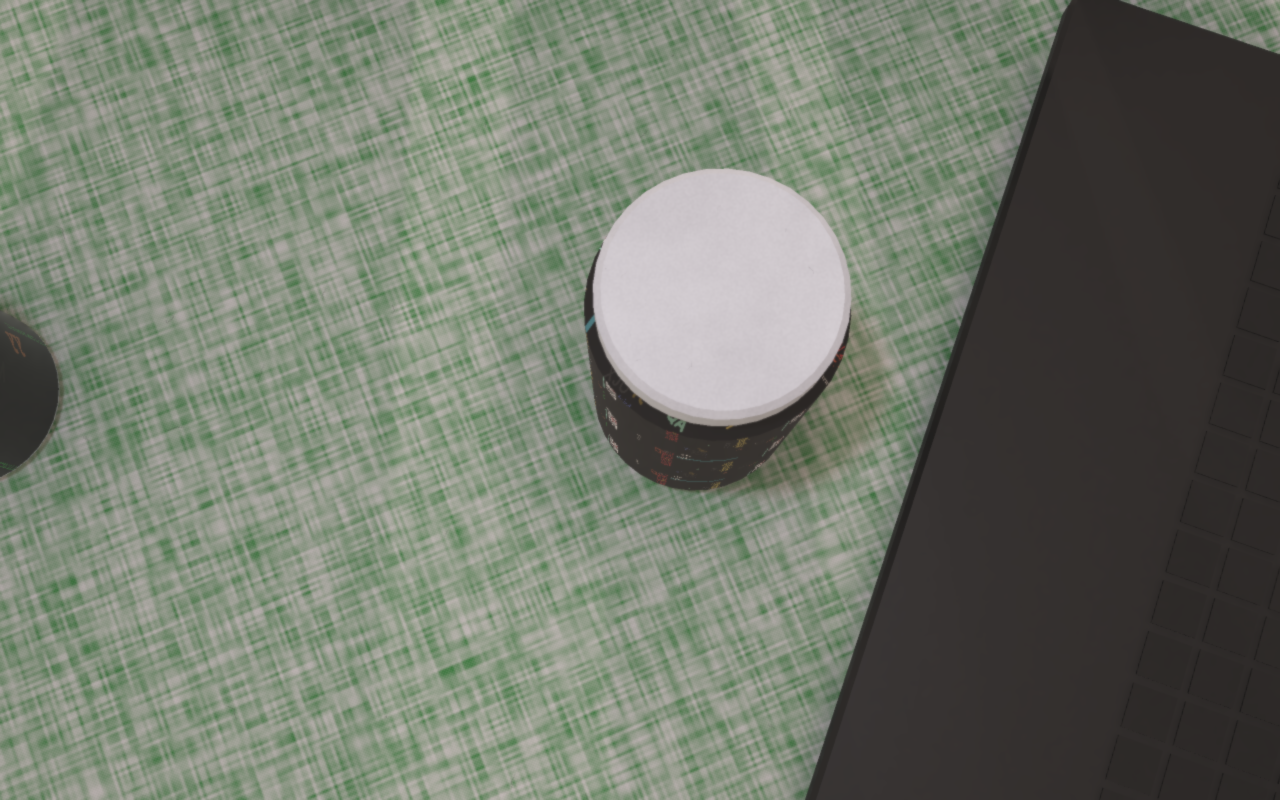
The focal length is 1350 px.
the jar near (713,325) to the spot at pixel (1028,307) dist = 19.3 cm
estimated depth of the spot at pixel (842,293) = 35.2 cm
the jar near (713,325) camera range = 35.0 cm
depth reading for the spot at pixel (702,242) = 35.4 cm
the spot at pixel (11,402) depth estimate = 45.9 cm
